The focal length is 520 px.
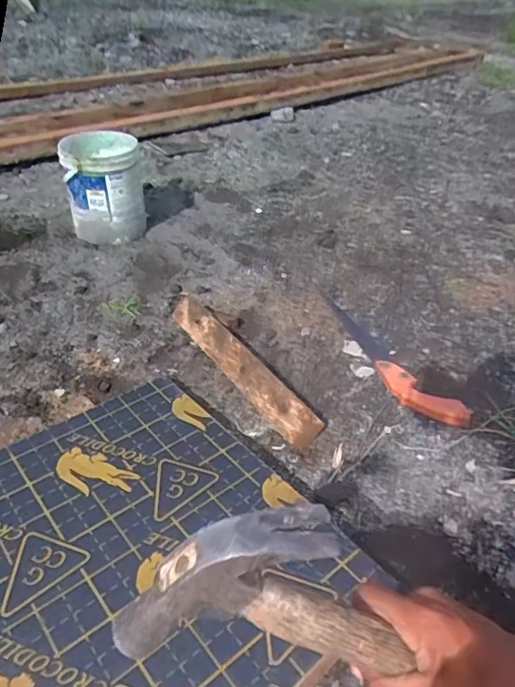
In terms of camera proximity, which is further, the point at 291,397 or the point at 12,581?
the point at 291,397

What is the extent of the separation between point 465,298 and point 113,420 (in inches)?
30.97

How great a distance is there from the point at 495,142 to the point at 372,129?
539mm

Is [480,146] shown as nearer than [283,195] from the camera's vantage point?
No

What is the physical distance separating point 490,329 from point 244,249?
1.886 feet

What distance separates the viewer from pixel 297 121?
217.0 cm

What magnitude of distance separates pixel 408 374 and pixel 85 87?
2.162 metres

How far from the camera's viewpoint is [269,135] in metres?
2.011

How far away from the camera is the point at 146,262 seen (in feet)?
3.849

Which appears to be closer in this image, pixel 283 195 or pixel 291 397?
pixel 291 397

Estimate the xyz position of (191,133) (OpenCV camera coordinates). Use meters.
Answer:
(-0.240, -0.758, 1.881)

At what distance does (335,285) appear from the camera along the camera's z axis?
1121 mm

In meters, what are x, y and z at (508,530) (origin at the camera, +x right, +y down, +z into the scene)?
(0.317, 0.235, 0.656)

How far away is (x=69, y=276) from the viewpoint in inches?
43.92

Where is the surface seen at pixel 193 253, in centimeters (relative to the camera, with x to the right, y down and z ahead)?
(-14.9, -21.0, 121.7)

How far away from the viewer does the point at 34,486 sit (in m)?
0.631

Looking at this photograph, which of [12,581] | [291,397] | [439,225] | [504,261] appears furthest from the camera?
[439,225]

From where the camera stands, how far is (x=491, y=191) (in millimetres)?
1717

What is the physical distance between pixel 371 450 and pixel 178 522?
303 mm

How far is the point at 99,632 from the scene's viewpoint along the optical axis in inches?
19.22

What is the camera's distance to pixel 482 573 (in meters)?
0.605

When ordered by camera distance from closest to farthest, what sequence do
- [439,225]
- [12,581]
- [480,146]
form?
[12,581] < [439,225] < [480,146]

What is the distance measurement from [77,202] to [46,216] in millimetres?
227
